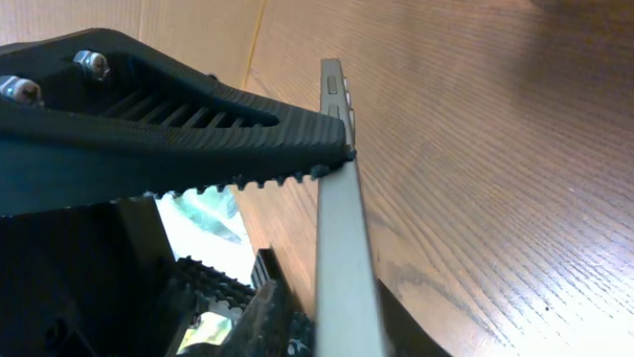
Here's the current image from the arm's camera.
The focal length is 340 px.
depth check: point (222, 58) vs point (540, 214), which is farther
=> point (222, 58)
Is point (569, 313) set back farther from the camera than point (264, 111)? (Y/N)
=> Y
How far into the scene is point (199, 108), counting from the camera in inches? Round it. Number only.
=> 3
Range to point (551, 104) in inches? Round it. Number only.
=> 8
